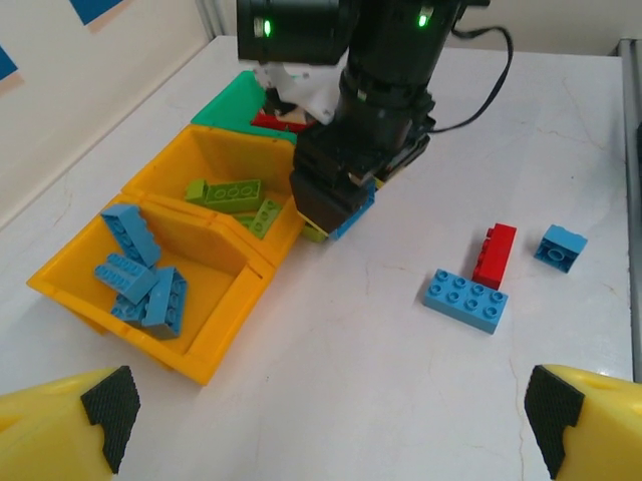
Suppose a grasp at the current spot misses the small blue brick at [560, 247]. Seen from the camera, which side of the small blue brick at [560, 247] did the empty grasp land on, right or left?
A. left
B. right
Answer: A.
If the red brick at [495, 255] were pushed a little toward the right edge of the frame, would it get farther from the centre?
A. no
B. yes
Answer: B.
